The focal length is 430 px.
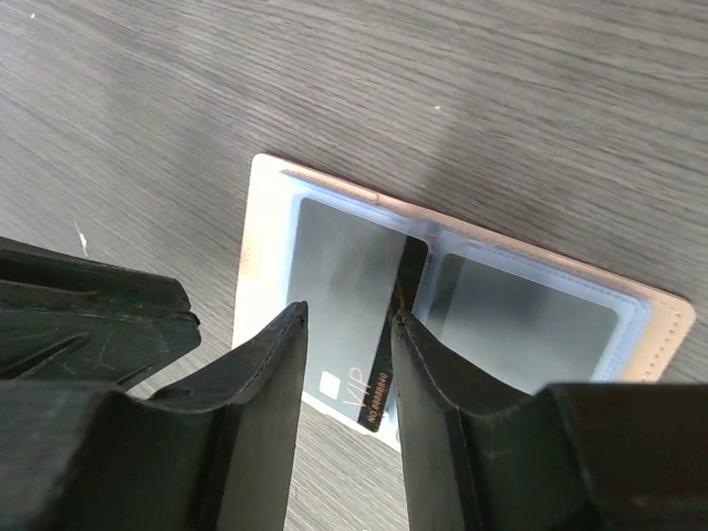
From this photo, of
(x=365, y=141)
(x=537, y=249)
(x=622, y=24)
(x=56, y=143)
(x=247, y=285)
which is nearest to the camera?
(x=622, y=24)

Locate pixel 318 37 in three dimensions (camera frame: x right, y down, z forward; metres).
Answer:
(-0.013, -0.082, 0.154)

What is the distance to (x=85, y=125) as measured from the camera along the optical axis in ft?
0.778

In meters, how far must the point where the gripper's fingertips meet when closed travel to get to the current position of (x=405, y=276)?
0.028

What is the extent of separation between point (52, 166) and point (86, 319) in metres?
0.183

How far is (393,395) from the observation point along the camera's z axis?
17.4 centimetres

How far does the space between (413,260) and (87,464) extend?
0.433ft

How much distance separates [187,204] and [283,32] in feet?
0.312

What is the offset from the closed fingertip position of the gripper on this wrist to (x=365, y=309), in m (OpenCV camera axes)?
(0.007, 0.000, 0.026)

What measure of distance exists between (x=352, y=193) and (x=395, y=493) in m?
0.136

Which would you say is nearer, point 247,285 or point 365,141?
point 365,141

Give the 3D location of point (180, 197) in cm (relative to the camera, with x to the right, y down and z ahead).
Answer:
(-8.6, -3.3, 21.4)

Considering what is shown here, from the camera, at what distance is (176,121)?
0.660ft

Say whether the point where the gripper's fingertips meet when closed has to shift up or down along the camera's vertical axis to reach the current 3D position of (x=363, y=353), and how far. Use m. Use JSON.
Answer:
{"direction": "down", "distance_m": 0.019}

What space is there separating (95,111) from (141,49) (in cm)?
5.2

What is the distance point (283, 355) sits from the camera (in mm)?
101

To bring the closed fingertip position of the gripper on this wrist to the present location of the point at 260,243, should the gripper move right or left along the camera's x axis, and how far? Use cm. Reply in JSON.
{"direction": "left", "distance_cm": 4.0}

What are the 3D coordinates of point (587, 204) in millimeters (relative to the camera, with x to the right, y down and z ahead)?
(68, -18, 126)

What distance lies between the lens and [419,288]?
6.29 inches

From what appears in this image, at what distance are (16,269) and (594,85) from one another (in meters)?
0.191

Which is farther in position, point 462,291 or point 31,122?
point 31,122

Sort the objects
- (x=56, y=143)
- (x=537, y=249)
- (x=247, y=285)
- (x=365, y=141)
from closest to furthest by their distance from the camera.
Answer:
1. (x=537, y=249)
2. (x=365, y=141)
3. (x=247, y=285)
4. (x=56, y=143)

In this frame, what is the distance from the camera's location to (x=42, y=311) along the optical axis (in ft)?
0.415

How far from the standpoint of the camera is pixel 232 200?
0.644ft

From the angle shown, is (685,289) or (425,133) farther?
(425,133)

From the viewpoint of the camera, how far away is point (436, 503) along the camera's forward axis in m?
0.073

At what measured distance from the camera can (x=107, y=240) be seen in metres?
0.256
